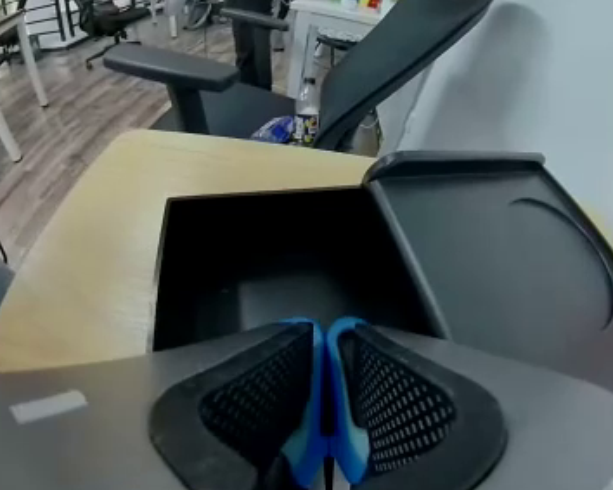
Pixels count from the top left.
**How much more distant than the spot at (444,213) is the spot at (182,61)? A rough figure will do.**
~9 inches.

**What's the straight distance from the spot at (444,213) over to the spot at (141,203)? A rough figure will do.**
~8 inches.

**What's the distance to the spot at (561,210) from the camera position? A rough figure will do.**
~5 inches.

**camera to the spot at (565,141) distance pls
A rough figure will do.**
~12 inches.

